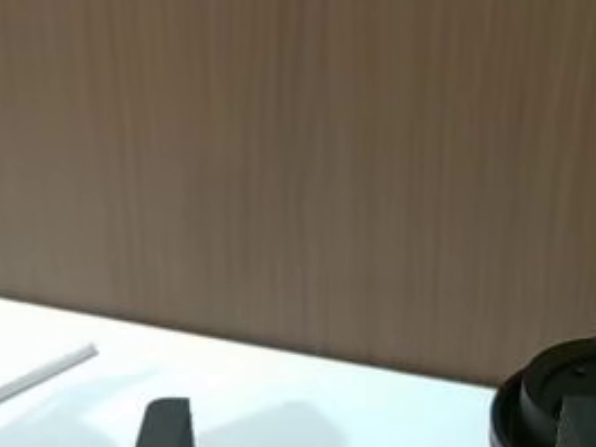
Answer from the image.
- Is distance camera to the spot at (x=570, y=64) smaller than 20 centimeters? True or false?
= false
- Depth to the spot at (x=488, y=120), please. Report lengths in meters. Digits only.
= 0.425
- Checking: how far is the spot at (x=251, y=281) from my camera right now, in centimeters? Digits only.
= 50.6
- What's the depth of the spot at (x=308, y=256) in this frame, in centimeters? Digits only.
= 48.7
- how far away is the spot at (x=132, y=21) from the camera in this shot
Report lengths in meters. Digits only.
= 0.470
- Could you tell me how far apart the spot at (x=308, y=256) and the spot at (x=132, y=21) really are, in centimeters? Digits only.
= 15.6
